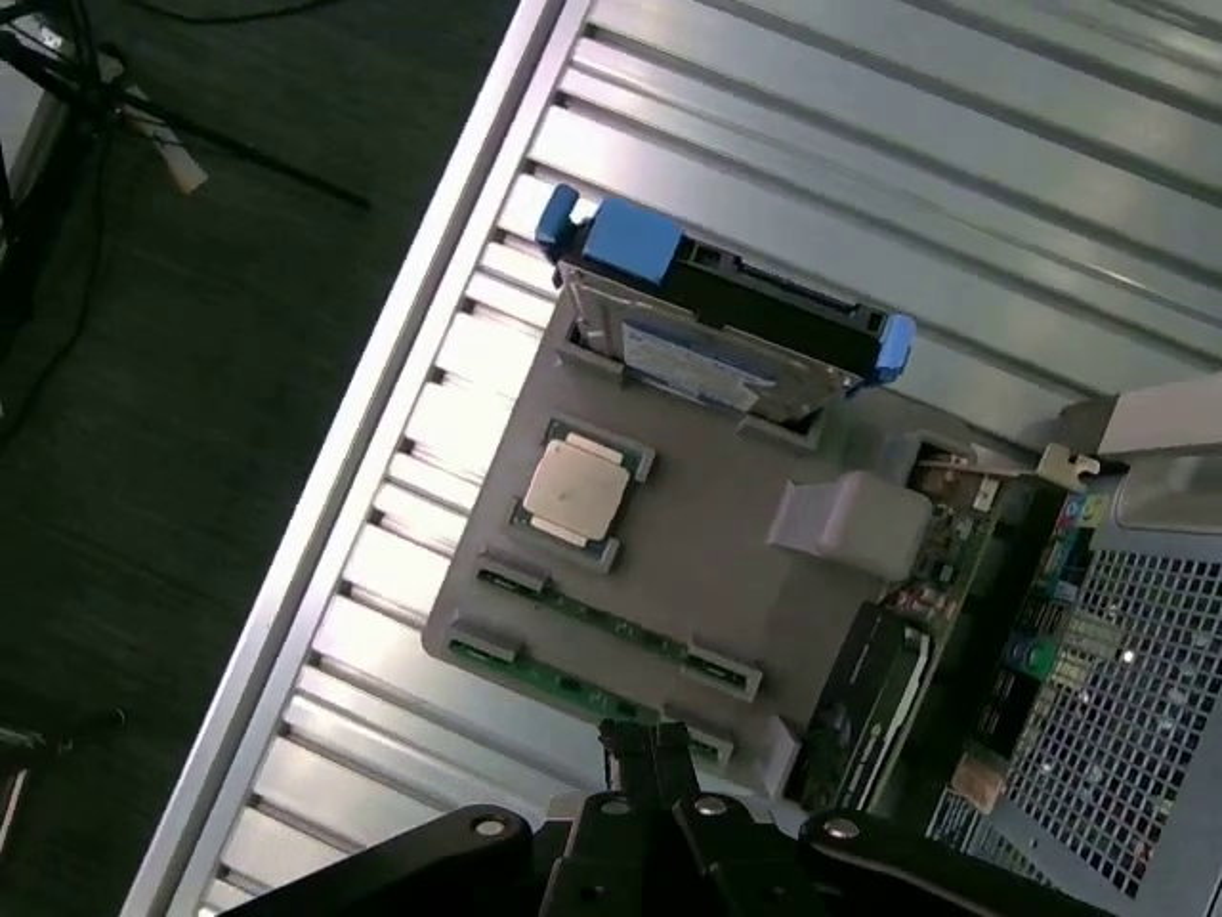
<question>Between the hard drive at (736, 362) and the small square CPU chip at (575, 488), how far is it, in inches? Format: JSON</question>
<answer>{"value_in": 5.0}</answer>
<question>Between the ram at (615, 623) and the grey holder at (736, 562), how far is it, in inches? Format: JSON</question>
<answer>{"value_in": 2.6}</answer>
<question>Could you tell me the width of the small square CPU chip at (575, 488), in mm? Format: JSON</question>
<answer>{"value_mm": 44}</answer>
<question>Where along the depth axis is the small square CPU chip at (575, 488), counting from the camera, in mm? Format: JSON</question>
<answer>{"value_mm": 363}</answer>
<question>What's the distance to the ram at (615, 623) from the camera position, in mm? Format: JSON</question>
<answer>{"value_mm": 362}</answer>
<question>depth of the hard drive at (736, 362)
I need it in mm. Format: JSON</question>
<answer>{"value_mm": 261}</answer>
